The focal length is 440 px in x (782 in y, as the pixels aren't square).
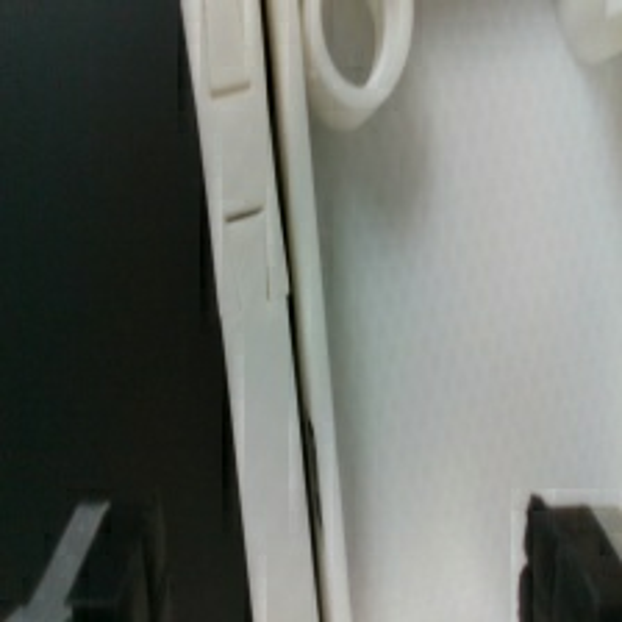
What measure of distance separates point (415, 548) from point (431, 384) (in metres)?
0.037

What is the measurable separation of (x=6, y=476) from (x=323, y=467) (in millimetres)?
110

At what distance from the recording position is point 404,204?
16.7 cm

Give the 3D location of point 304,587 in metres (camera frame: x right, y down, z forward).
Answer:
(-0.004, 0.051, 0.141)

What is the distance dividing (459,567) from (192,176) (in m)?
0.134

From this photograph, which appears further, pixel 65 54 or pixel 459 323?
pixel 459 323

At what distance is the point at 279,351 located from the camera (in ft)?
0.445

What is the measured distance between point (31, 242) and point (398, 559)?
14.8cm

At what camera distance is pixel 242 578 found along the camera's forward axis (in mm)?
165

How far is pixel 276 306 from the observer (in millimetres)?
135

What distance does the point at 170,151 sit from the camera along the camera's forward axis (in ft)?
0.506

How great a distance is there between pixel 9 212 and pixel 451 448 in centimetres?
16.6

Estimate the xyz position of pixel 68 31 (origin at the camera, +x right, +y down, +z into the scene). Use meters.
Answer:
(-0.083, -0.052, 0.148)

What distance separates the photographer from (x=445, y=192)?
0.170 m

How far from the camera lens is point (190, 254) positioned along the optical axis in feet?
0.514

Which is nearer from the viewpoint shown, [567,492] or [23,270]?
[23,270]

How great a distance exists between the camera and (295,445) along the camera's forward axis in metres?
0.138

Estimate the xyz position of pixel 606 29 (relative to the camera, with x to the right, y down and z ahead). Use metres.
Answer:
(0.103, -0.055, 0.154)

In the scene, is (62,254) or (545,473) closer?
(62,254)

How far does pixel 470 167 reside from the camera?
0.171 meters

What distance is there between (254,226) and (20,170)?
82mm
